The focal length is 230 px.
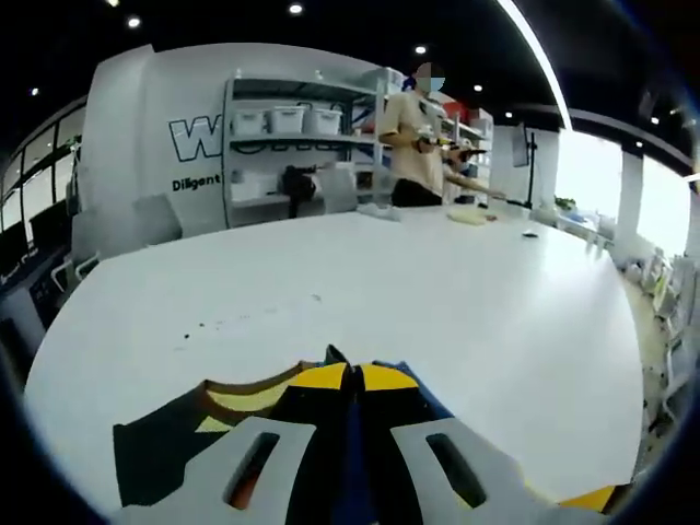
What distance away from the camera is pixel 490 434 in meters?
0.151

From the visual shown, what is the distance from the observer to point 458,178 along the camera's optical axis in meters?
1.796

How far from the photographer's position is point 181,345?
0.244 m

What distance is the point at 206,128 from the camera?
1.692m

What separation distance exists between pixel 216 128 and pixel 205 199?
0.752 meters

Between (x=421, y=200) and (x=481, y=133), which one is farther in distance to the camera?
(x=481, y=133)

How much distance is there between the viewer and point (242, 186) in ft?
5.469

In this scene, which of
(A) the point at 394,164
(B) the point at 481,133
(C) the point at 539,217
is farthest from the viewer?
(B) the point at 481,133

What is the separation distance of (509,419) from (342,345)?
8.85 inches

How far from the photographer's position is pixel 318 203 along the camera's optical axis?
2.381 m

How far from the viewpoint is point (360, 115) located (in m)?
2.593

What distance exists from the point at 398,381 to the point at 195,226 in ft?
8.418

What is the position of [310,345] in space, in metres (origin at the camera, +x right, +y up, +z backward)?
(-0.058, -0.107, -0.282)

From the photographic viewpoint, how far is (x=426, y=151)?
3.481 ft

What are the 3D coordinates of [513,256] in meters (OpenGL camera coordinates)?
(0.494, 0.016, -0.607)

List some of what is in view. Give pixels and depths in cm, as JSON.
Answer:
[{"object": "person", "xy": [410, 137], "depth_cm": 112.4}, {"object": "white table", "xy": [438, 284], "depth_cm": 44.0}]

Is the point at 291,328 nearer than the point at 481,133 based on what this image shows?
Yes

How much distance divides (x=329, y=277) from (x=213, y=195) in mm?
2194
